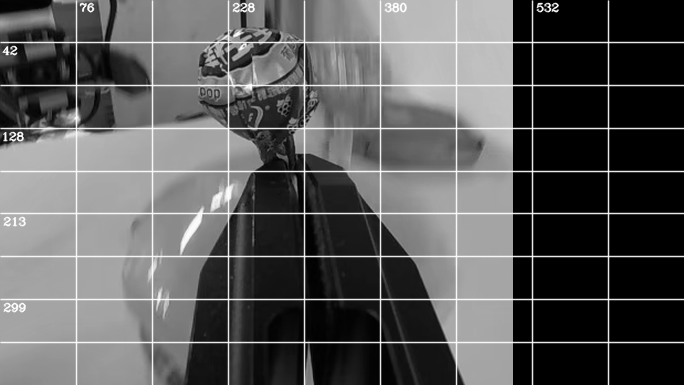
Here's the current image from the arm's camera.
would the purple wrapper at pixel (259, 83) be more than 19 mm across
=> yep
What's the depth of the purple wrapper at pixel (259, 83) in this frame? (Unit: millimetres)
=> approximately 97 mm
